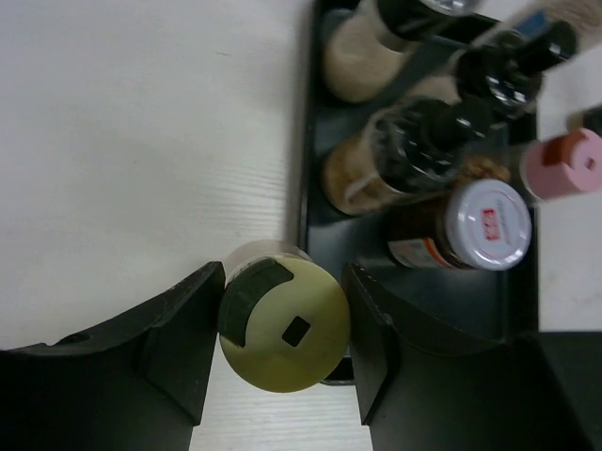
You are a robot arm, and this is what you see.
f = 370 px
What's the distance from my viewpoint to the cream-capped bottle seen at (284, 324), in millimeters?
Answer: Around 125 mm.
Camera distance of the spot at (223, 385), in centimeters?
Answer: Around 27.8 cm.
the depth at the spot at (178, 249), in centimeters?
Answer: Around 27.7 cm.
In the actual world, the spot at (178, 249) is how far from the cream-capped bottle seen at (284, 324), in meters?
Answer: Around 0.175 m.
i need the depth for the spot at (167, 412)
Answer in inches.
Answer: Around 3.4 in.
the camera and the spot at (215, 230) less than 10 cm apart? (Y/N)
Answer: N.
